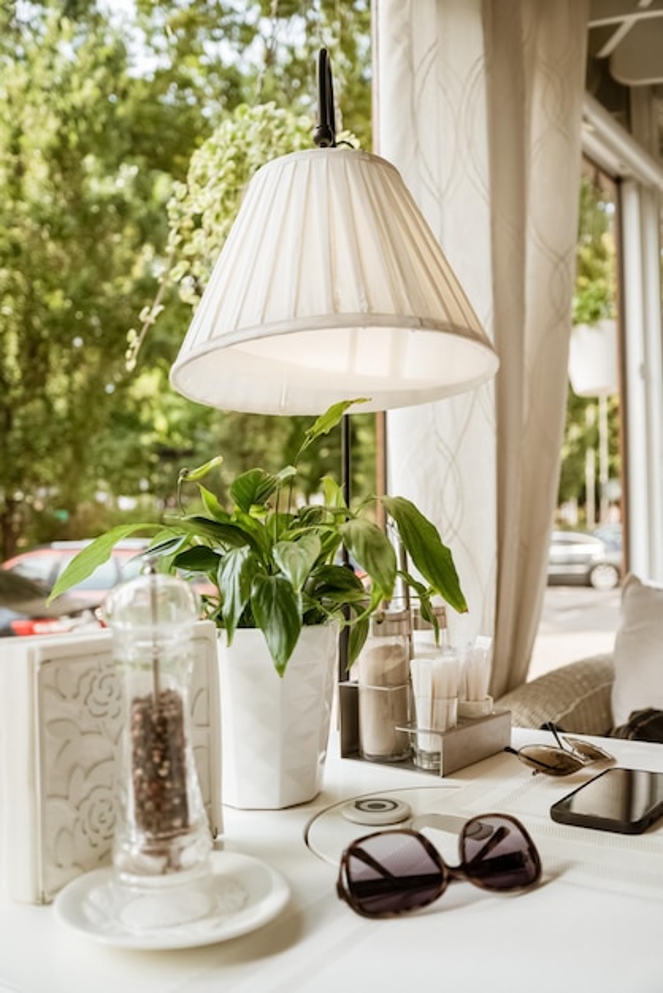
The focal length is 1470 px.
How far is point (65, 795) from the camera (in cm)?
90.8
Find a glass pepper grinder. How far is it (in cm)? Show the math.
Location: (157, 735)
Opposite edges: (151, 567), (170, 922)
Size in the image = sqrt((170 - 151)^2 + (922 - 567)^2) = 356 px
Physical size ≈ 21.0 cm
Distance from the camera = focal length * physical size / size in the image = 1470 * 21.0 / 356 = 86.7 cm
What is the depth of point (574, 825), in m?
1.029
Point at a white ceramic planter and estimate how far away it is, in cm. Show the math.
Location: (275, 719)
Opposite edges: (262, 808), (303, 628)
Size in the image = sqrt((303 - 262)^2 + (808 - 628)^2) = 185 px
Physical size ≈ 13.4 cm
Distance from the camera = focal length * physical size / size in the image = 1470 * 13.4 / 185 = 106.5 cm
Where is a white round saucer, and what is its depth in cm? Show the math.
Location: (216, 922)
Opposite edges: (57, 917), (287, 895)
Size in the image = sqrt((287 - 57)^2 + (917 - 895)^2) = 231 px
Physical size ≈ 13.5 cm
Distance from the camera = focal length * physical size / size in the image = 1470 * 13.5 / 231 = 85.9 cm
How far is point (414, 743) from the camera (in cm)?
116.3
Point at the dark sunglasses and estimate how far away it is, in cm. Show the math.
Location: (425, 871)
Opposite edges: (337, 882), (535, 849)
Size in the image = sqrt((535 - 337)^2 + (882 - 849)^2) = 201 px
Physical size ≈ 12.2 cm
Distance from the camera = focal length * physical size / size in the image = 1470 * 12.2 / 201 = 89.2 cm
